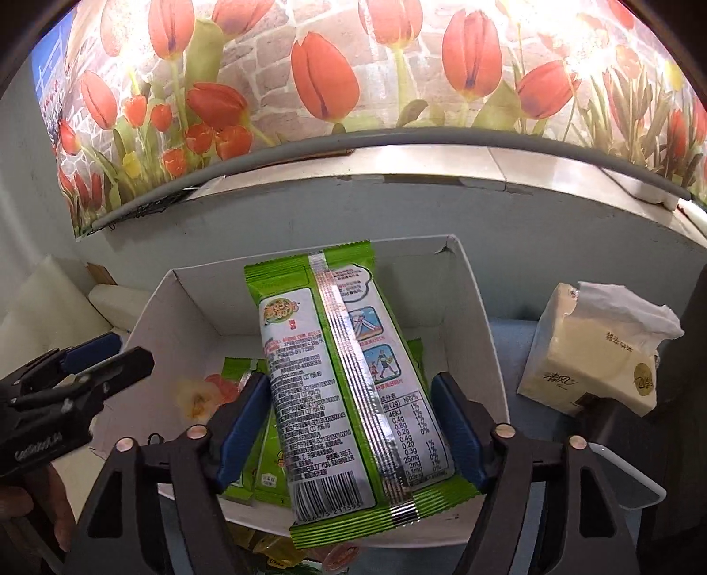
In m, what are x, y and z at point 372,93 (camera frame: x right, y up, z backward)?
(0.023, 0.203, -0.201)

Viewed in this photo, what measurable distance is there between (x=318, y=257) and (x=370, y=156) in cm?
24.0

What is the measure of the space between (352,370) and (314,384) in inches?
0.66

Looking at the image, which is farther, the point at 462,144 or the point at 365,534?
the point at 462,144

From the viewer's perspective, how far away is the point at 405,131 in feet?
0.732

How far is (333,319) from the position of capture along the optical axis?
0.128 metres

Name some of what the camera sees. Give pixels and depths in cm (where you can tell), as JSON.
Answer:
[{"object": "long green snack packet", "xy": [349, 389], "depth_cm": 10.5}, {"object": "jelly cup", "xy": [199, 396]}, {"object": "box", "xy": [477, 319], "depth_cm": 15.6}, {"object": "tissue pack", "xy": [597, 354]}]

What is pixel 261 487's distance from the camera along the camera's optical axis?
0.193 meters

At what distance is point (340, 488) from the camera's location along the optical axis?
8.1 cm

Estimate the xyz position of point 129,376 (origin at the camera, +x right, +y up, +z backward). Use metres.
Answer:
(-0.121, -0.039, -0.110)

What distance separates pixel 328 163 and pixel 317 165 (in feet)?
0.048

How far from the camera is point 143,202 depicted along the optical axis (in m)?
0.327

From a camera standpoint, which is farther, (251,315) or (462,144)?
(251,315)

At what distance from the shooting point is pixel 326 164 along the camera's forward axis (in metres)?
0.329

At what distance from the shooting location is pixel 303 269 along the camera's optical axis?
0.152 meters

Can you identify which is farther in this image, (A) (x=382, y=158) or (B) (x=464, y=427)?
(A) (x=382, y=158)

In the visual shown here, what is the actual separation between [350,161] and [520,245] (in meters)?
0.245

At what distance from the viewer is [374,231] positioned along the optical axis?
34.3 centimetres
